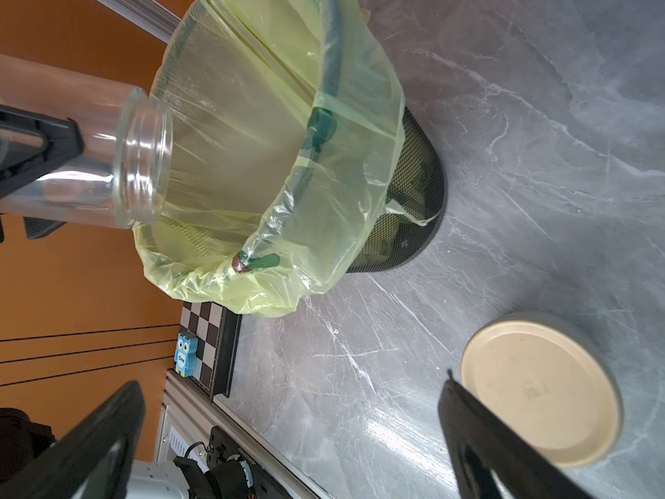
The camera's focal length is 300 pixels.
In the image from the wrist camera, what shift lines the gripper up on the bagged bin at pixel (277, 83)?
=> 1.6cm to the left; 7.5cm up
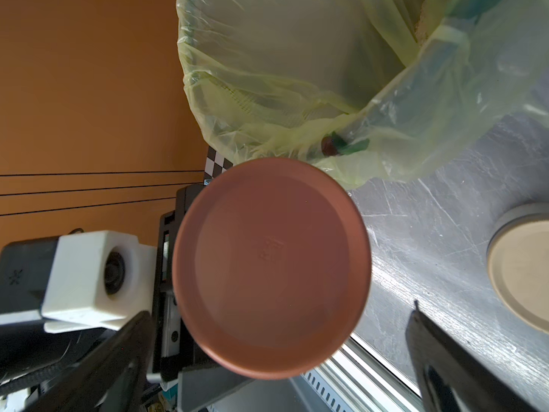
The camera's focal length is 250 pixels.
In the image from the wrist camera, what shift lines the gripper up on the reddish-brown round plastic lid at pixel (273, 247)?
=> 0.3cm to the left; 2.5cm up
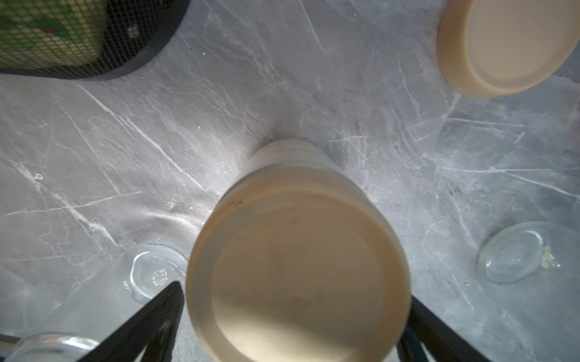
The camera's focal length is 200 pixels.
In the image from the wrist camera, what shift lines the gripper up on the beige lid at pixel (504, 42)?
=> 14.7cm to the right; 10.2cm up
